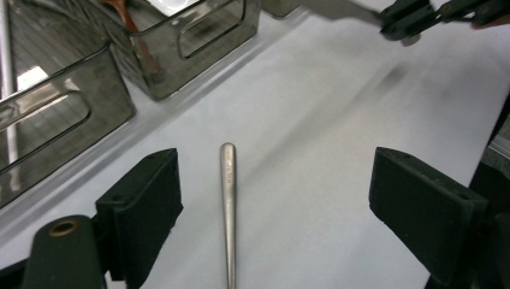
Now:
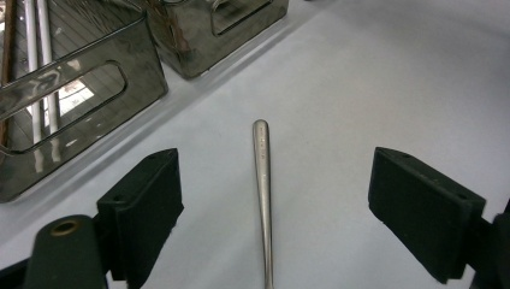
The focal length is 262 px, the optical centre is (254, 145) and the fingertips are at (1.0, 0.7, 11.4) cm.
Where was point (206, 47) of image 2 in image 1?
[174, 69]
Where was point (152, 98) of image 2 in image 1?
[120, 120]
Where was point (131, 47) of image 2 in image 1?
[94, 76]
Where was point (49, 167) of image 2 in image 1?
[8, 197]
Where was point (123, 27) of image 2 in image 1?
[84, 58]
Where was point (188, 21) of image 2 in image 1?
[154, 48]
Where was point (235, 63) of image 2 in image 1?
[204, 83]
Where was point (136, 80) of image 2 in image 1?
[102, 105]
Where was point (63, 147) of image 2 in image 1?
[23, 175]
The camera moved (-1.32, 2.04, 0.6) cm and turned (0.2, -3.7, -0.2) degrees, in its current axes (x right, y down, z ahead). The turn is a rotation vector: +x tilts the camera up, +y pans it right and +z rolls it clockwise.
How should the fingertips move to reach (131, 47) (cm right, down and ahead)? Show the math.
In image 1: (94, 76)
Lens distortion: small
With the camera's turn undone = (94, 76) rotated by (-0.2, 3.7, 0.2) degrees = (117, 79)
Parallax in y = 79 - 47 = 32 px
Pixels from centre = 79 - 145 = -66 px
Depth = (focal length * move down - pixels from centre * move ahead) / parallax = (262 * 2.04 - (-66) * 0.6) / 32 = (534.48 - (-39.6)) / 32 = 574.08 / 32 = 17.9 cm
Right of the camera = (x - centre x) * depth / focal length = (131 - 254) * 17.9 / 262 = -8.4 cm
Down from the camera = (y - centre y) * depth / focal length = (47 - 145) * 17.9 / 262 = -6.7 cm
From the fingertips = (right, down, depth) - fingertips = (-8.4, -6.7, 17.9) - (1.0, 0.7, 11.4) = (-9.4, -7.4, 6.5) cm
Between the fingers? no
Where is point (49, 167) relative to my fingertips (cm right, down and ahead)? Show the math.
In image 1: (8, 197)
Lens distortion: small
With the camera's turn undone = (8, 197) rotated by (-0.2, 3.7, 0.2) degrees = (38, 194)
Parallax in y = 194 - 167 = 27 px
Pixels from centre = 194 - 145 = 49 px
Depth = (focal length * move down - pixels from centre * move ahead) / parallax = (262 * 2.04 - 49 * 0.6) / 27 = (534.48 - 29.4) / 27 = 505.08 / 27 = 18.7 cm
Right of the camera ~ -14.8 cm
Down from the camera ~ 1.7 cm
From the fingertips = (right, down, depth) - fingertips = (-14.8, 1.7, 18.7) - (1.0, 0.7, 11.4) = (-15.8, 1.0, 7.3) cm
Between the fingers? no
